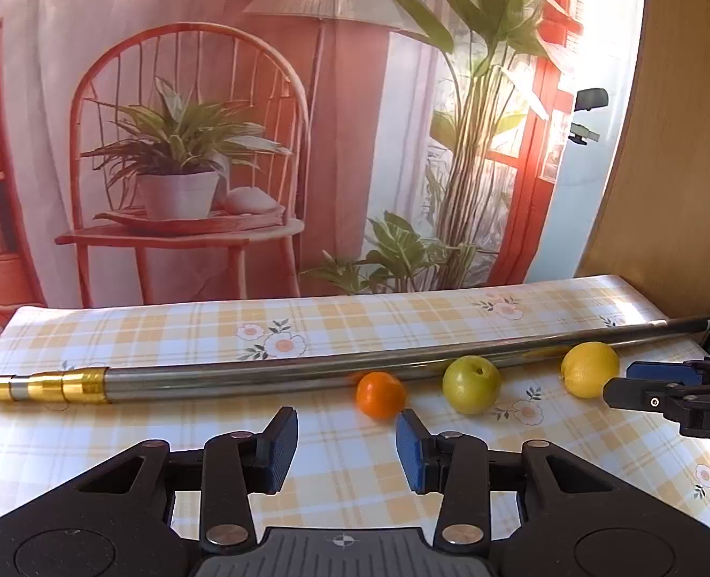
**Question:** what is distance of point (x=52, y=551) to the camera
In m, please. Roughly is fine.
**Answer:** 0.04 metres.

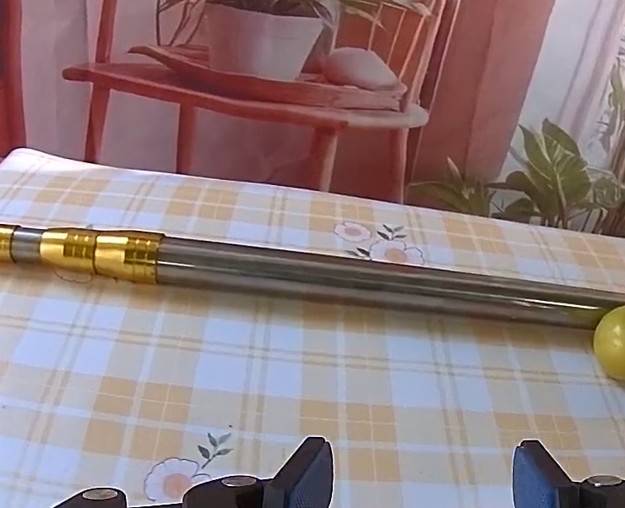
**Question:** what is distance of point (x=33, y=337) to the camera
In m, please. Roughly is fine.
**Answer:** 0.33 metres.

